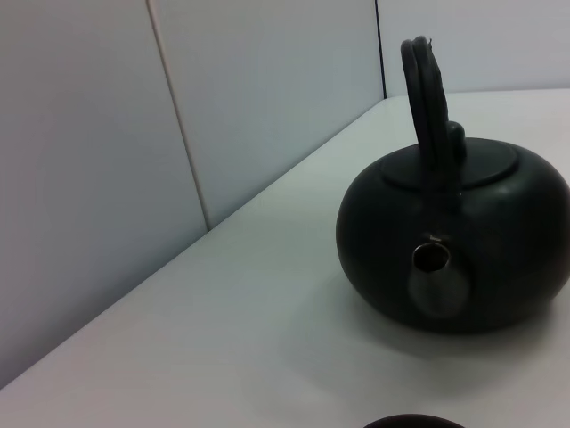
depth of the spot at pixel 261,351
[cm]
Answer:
~32.7 centimetres
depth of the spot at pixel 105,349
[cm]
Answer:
~36.0 centimetres
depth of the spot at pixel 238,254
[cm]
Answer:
~44.3 centimetres
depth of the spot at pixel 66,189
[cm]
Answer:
~38.1 centimetres
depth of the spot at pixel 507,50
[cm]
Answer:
~67.7 centimetres
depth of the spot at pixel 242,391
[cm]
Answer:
~29.9 centimetres
